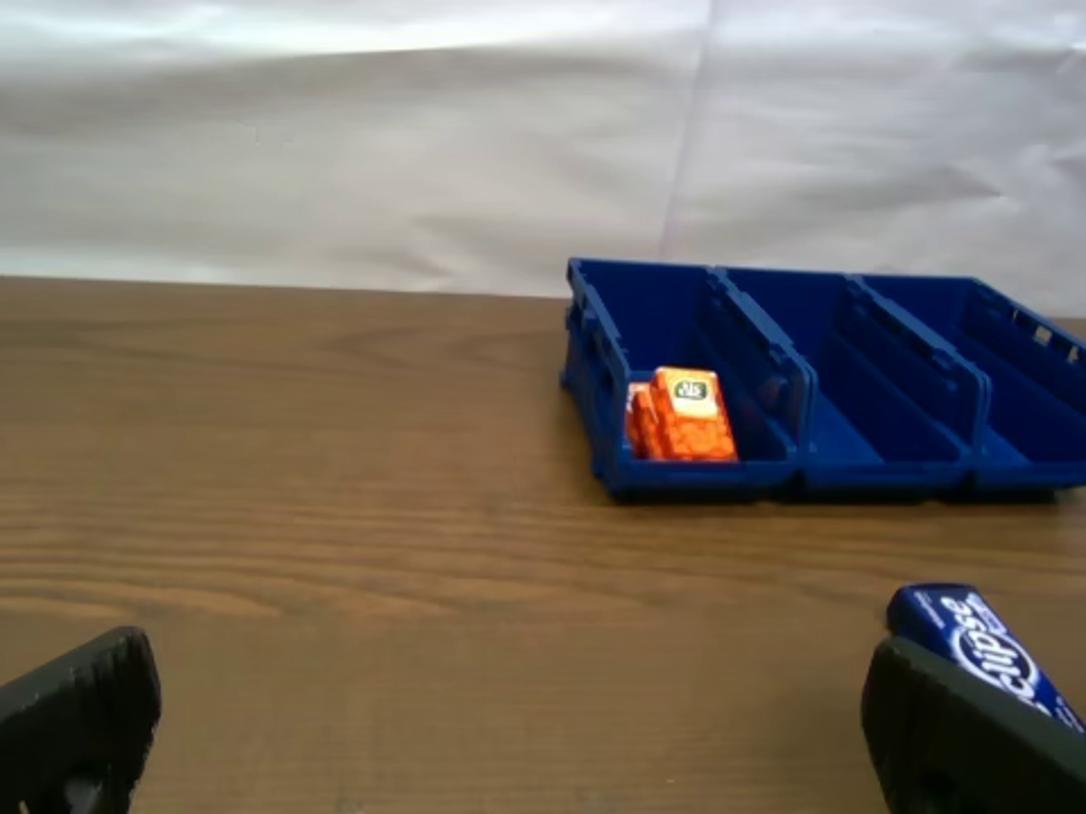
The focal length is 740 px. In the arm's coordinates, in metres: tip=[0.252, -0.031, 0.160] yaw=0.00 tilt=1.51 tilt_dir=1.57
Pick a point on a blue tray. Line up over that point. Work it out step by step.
Blue tray: at (906, 385)
Spot straight below the gripper: below the picture
Offset right in the picture ≈ 0.233 m
Offset up in the picture ≈ 0.332 m
Picture right, in the arm's axes = (cos(yaw), sin(yaw)) = (cos(0.00), sin(0.00)) = (1.000, 0.000)
Picture up, in the arm's axes = (-sin(yaw), cos(yaw)) = (0.000, 1.000)
Move = offset right · picture right + offset up · picture up = 0.233 · (1.000, 0.000) + 0.332 · (0.000, 1.000) = (0.233, 0.332) m
New position = tip + move = (0.252, -0.031) + (0.233, 0.332) = (0.485, 0.301) m
Distance to move = √(0.233² + 0.332²) = 0.406 m
Lined up before moving (within 0.02 m)? 0.406 ≥ 0.02, so no
